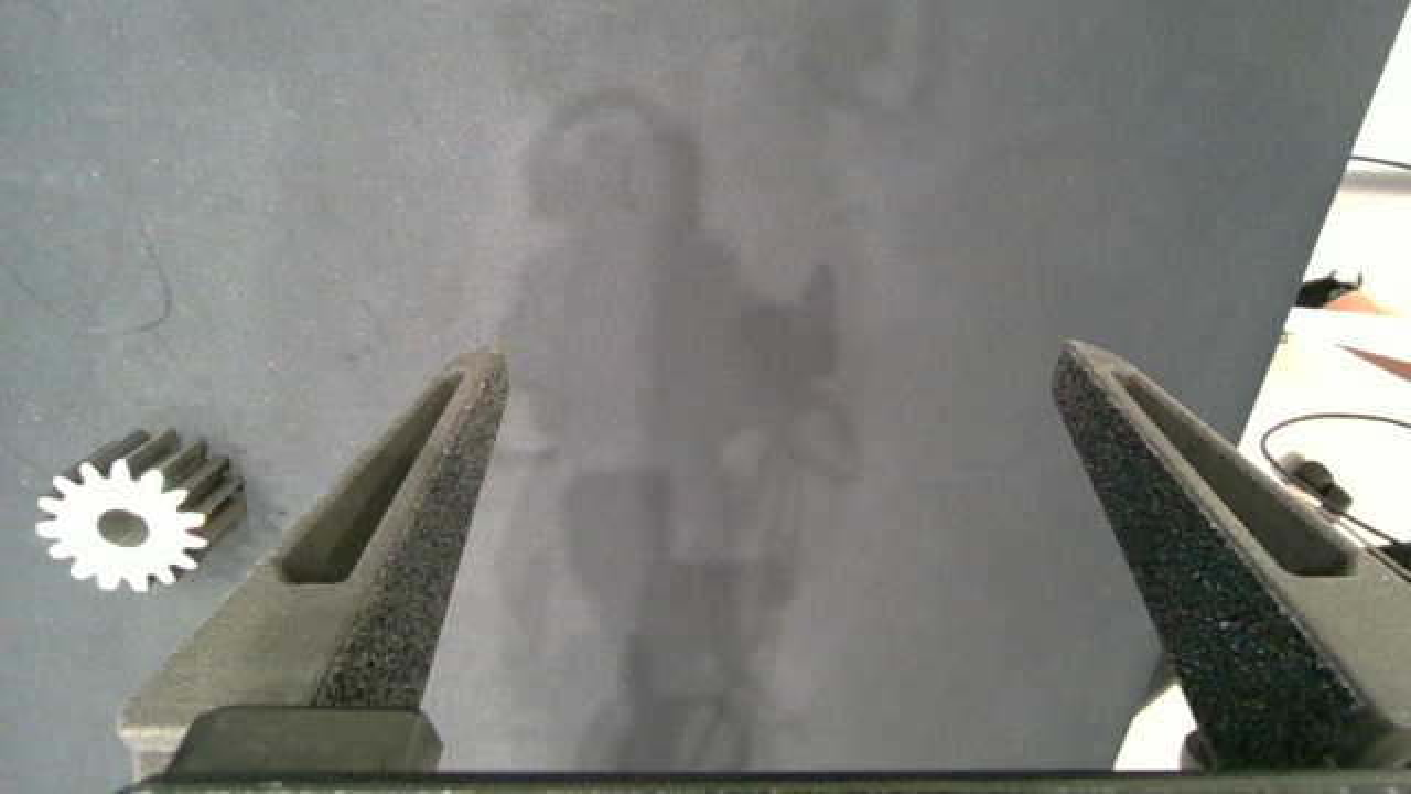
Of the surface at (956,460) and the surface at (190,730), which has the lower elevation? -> The surface at (956,460)
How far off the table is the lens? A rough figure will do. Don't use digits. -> Twenty-eight centimetres
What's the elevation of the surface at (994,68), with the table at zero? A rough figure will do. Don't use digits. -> Zero centimetres
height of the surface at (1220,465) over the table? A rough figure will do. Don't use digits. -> Twenty centimetres
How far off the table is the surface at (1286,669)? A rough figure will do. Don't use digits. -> Twenty-three centimetres
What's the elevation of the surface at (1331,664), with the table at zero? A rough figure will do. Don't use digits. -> Twenty-three centimetres
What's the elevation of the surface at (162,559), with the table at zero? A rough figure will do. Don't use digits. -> Three centimetres
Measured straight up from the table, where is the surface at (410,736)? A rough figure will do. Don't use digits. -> Twenty-two centimetres
